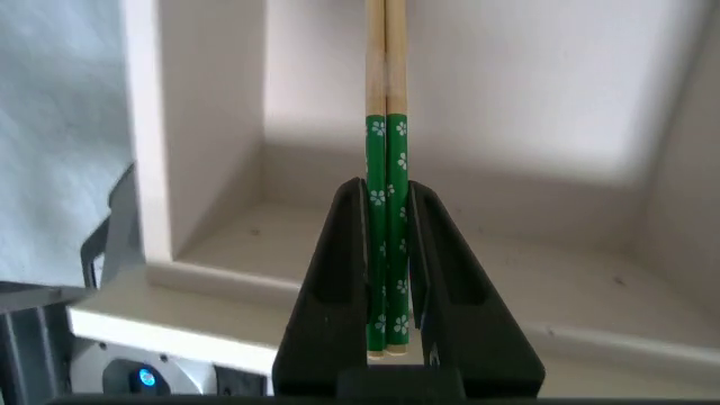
What's the distance from my viewpoint to the spot at pixel (428, 119)? No need to be exact. -> Close to 309 millimetres.
camera to the spot at pixel (568, 215) distance pls
No need to be exact. -> About 312 millimetres from the camera.
Which is at less depth: the spot at pixel (498, 54) or the spot at pixel (93, 199)? -> The spot at pixel (498, 54) is nearer.
Measured from the camera, is the spot at pixel (254, 354) farther than the spot at pixel (604, 198)? -> no
What is the depth value of the spot at pixel (325, 28)? No need to be exact. -> It's 297 millimetres away.
I want to know how far the spot at pixel (498, 54) is from the spot at pixel (325, 28). No need to be exact. -> approx 140 millimetres
